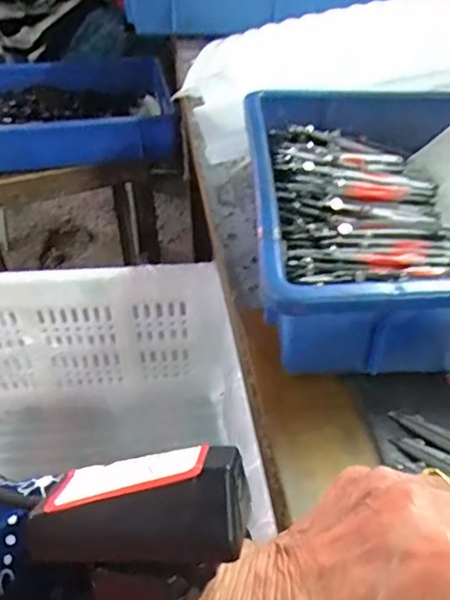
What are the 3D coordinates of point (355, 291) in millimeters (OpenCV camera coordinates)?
(66, -4, 282)

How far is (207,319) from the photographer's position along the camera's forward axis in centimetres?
66.0

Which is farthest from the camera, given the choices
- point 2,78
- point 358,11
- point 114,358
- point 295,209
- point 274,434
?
point 2,78

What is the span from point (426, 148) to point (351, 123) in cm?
7.4

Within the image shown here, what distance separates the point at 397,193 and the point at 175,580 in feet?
1.04

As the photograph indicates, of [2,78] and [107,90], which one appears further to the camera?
[107,90]

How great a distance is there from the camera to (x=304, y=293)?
285mm

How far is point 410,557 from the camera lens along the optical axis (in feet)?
0.56

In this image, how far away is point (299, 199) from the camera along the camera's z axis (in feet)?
1.28

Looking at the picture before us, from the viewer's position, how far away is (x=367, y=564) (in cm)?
17.4

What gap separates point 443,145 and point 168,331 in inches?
13.99

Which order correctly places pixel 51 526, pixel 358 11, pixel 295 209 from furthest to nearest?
pixel 358 11
pixel 295 209
pixel 51 526

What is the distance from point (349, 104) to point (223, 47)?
0.29 metres

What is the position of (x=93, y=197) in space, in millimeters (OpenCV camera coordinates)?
(-360, -281, 1587)

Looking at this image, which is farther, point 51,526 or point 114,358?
point 114,358

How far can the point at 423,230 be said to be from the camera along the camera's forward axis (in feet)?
1.23

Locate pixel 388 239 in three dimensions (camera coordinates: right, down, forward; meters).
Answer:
(0.107, -0.039, 0.367)

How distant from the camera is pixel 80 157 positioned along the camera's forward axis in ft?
2.87

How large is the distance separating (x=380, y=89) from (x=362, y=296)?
28.2 centimetres

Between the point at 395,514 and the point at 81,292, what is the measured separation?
504mm

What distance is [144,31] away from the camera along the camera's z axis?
0.80 m

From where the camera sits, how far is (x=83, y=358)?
2.211ft

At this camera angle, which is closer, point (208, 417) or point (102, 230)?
point (208, 417)
